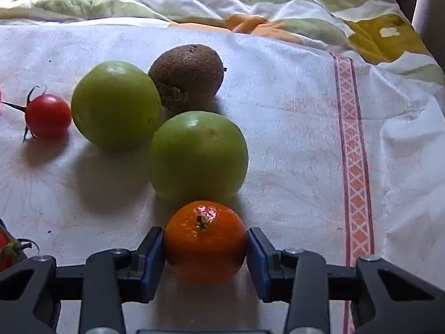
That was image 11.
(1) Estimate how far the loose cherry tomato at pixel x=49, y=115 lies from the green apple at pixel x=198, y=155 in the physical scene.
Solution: Around 117 mm.
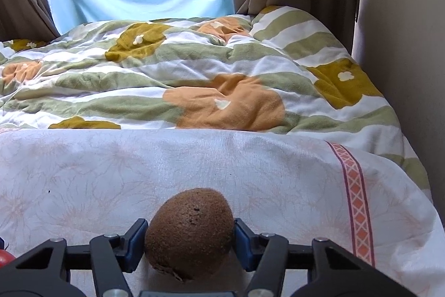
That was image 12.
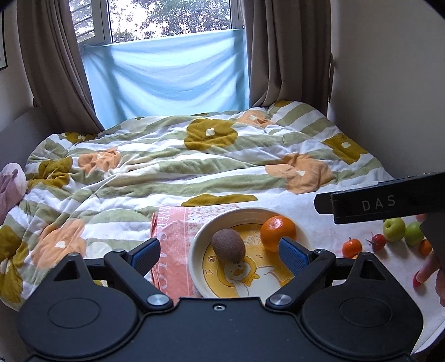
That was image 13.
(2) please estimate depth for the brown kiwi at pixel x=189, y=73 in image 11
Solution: Around 222 mm.
